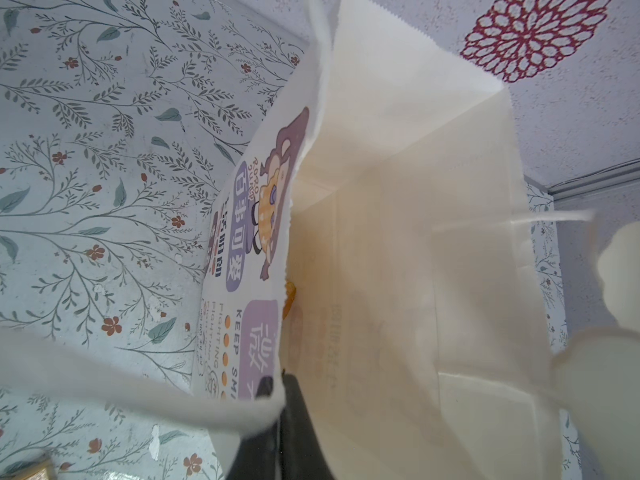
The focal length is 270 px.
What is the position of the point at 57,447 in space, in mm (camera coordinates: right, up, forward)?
(-246, -184, 221)

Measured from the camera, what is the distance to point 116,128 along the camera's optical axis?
29.3cm

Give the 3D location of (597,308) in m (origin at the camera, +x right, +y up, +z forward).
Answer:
(0.622, -0.145, 0.716)

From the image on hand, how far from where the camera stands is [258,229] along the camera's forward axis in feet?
0.397

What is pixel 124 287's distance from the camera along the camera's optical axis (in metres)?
0.270

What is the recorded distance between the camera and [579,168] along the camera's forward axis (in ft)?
2.452

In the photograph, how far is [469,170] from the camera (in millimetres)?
179

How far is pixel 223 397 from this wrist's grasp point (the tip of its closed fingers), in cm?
6.1

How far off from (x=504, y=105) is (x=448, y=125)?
28 millimetres

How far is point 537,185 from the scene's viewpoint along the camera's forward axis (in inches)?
30.81

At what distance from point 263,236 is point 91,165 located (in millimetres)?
294

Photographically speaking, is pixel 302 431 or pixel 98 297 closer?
pixel 302 431

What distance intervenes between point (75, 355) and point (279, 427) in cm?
29.2

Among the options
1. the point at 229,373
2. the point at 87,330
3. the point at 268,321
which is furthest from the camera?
the point at 87,330

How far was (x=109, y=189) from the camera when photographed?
278 mm

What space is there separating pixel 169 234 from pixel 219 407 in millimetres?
274

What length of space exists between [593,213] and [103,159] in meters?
1.036

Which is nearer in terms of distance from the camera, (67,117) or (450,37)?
(67,117)

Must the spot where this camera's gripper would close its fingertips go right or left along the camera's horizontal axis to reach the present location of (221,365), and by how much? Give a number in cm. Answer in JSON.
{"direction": "left", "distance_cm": 4.0}

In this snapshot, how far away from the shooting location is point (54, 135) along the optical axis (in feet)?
0.851

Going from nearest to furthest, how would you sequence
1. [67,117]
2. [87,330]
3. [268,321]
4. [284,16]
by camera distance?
[268,321]
[87,330]
[67,117]
[284,16]

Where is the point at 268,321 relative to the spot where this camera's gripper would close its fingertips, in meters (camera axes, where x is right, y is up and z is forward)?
(-0.005, 0.022, 0.005)

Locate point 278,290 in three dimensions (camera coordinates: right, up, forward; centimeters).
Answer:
(-1.6, -1.7, 9.6)

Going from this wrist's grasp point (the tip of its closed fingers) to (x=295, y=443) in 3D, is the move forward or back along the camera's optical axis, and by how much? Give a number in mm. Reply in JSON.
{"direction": "back", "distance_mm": 30}

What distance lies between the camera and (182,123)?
0.334 m

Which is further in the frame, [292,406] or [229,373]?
[229,373]

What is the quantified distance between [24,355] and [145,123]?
0.871 feet
